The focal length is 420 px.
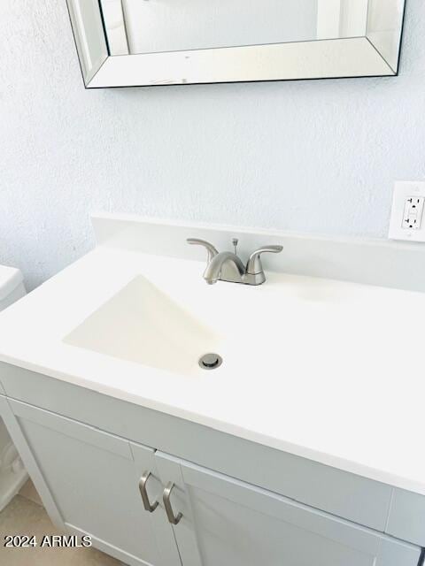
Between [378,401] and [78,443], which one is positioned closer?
[378,401]

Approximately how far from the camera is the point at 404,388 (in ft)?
2.44

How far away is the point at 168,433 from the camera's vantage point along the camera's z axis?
796 millimetres

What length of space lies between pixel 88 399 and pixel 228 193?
576 millimetres

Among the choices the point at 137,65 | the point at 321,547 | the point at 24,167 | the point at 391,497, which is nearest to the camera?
the point at 391,497

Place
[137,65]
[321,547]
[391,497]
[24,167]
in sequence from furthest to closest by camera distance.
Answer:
[24,167] > [137,65] > [321,547] > [391,497]

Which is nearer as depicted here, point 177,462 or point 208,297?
point 177,462

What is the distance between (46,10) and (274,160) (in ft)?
2.16

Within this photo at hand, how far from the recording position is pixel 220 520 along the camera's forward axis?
2.83 feet

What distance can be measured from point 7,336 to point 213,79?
0.71 m

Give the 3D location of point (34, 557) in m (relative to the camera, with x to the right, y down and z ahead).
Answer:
(-0.59, 0.91, 1.40)

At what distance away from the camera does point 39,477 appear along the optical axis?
1170 millimetres

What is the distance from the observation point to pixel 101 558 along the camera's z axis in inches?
54.2

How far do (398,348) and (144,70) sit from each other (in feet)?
2.67

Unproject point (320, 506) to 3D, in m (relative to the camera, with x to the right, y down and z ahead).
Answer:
(0.18, 0.37, 0.71)

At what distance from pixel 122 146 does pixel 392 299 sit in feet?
2.52

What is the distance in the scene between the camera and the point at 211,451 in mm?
765

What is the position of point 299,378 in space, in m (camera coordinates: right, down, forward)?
(0.18, 0.20, 0.87)

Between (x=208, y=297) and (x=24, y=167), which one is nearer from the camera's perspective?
(x=208, y=297)

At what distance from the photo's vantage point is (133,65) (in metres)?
0.97

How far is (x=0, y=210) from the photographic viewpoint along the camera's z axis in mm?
1445

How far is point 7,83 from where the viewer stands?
1.17 meters

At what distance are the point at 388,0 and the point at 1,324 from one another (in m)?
1.00
